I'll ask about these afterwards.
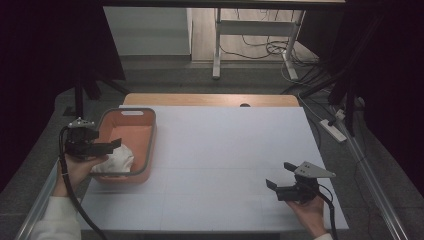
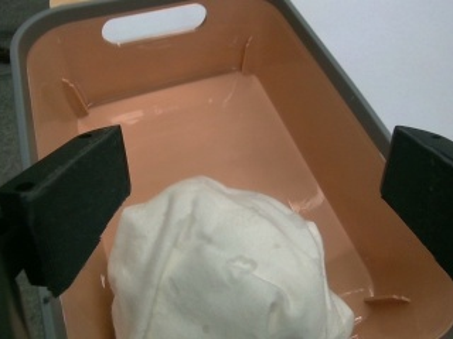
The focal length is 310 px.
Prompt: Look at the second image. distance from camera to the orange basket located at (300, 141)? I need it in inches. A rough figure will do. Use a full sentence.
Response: By my estimate, the orange basket located at (300, 141) is 10 inches from the camera.

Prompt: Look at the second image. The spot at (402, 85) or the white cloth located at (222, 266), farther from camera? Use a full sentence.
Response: Comparing the spot at (402, 85) with the white cloth located at (222, 266), the object at greater depth is the spot at (402, 85).

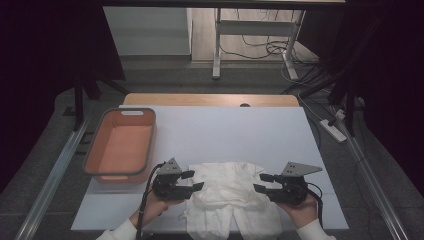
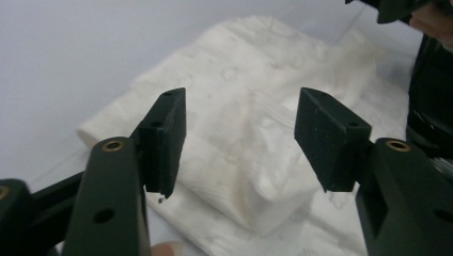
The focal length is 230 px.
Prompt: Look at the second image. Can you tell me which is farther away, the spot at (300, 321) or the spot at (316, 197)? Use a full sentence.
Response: For the spot at (300, 321) versus the spot at (316, 197), the deeper object is the spot at (316, 197).

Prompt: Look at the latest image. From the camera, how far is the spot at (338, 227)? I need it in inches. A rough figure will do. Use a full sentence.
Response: From where the picture was taken, the spot at (338, 227) is about 6 inches away.

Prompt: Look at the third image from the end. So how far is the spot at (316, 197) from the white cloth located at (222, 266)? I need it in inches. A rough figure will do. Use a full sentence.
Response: A string stretched from the spot at (316, 197) to the white cloth located at (222, 266) would measure 5 inches.

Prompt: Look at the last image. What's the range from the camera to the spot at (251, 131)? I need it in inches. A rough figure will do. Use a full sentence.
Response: Relative to the camera, the spot at (251, 131) sits at a depth of 7 inches.

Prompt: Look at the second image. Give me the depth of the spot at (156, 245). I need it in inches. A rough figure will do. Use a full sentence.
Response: From the lens, the spot at (156, 245) is about 6 inches away.

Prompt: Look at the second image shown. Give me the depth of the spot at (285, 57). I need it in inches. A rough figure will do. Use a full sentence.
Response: The distance from the camera to the spot at (285, 57) comes out to 10 inches.

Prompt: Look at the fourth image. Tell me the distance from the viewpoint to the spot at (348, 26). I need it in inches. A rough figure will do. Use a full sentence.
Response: The spot at (348, 26) has a depth from the camera of 14 inches.

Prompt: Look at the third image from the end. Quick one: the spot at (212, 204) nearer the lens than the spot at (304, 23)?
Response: Yes

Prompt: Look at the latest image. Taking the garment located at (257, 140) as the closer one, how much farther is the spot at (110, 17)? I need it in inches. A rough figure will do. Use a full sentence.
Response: Relative to the garment located at (257, 140), the spot at (110, 17) is further back by 2 inches.

